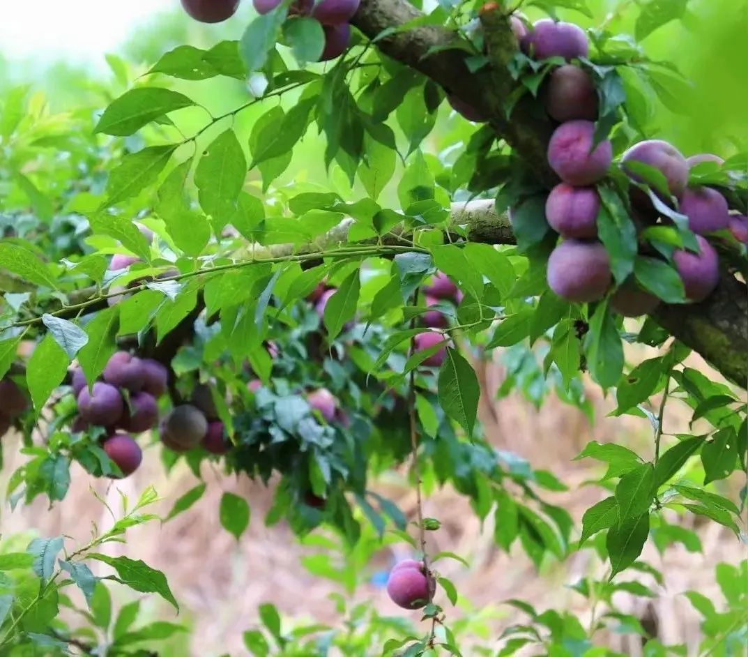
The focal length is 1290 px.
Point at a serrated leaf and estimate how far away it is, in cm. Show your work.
Pixel: (139, 109)
Endpoints: (94, 130), (183, 94)
Size in pixels = √((183 - 94)² + (130 - 94)²) = 96 px
Real size ≈ 7.2 cm
Distance = focal length · real size / size in pixels = 1290 · 7.2 / 96 = 96.8 cm
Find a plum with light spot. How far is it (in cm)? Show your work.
Pixel: (659, 162)
Endpoints: (628, 149), (687, 177)
Size in pixels = √((687 - 628)² + (177 - 149)²) = 65 px
Real size ≈ 4.3 cm
Distance = focal length · real size / size in pixels = 1290 · 4.3 / 65 = 85.3 cm
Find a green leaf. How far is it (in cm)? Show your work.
Pixel: (221, 177)
Endpoints: (216, 232), (226, 130)
Size in pixels = √((226 - 216)² + (232 - 130)²) = 102 px
Real size ≈ 7.6 cm
Distance = focal length · real size / size in pixels = 1290 · 7.6 / 102 = 96.1 cm
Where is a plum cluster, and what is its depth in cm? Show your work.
Pixel: (121, 404)
Endpoints: (112, 460), (130, 354)
Size in pixels = √((130 - 112)² + (460 - 354)²) = 108 px
Real size ≈ 11.6 cm
Distance = focal length · real size / size in pixels = 1290 · 11.6 / 108 = 138.6 cm
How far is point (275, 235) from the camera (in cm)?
102.8
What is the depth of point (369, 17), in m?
0.888
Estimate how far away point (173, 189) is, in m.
1.051
